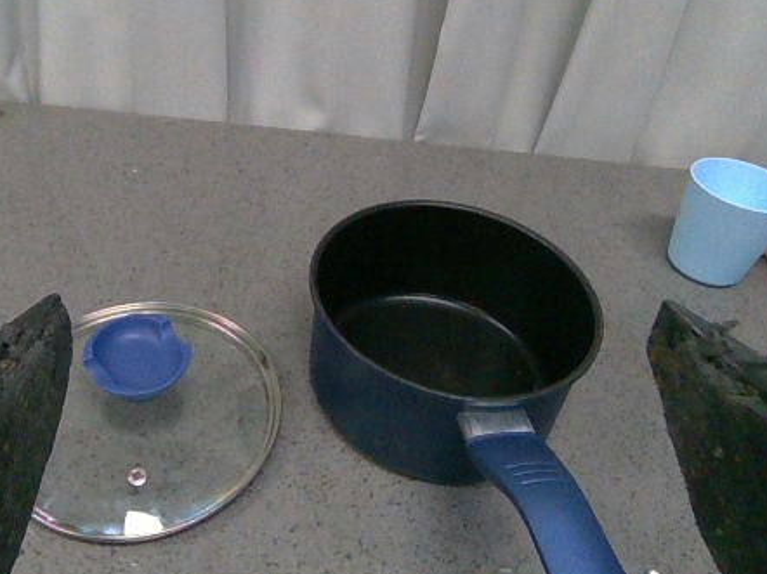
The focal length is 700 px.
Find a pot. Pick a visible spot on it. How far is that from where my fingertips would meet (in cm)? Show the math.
Where the fingertips would meet: pixel (360, 320), depth ~ 10.2 cm
Pot: pixel (458, 326), depth ~ 48.5 cm
Ahead = object depth - fingertip depth = 48.5 - 10.2 = 38.3 cm
Right of the fingertips ~ 10.8 cm
Down from the fingertips ~ 7.4 cm
Distance = sqrt(ahead**2 + right**2 + down**2) = sqrt(38.3**2 + 10.8**2 + 7.4**2) = 40.5 cm
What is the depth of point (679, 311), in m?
0.095
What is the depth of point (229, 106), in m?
0.739
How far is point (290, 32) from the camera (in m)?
0.680
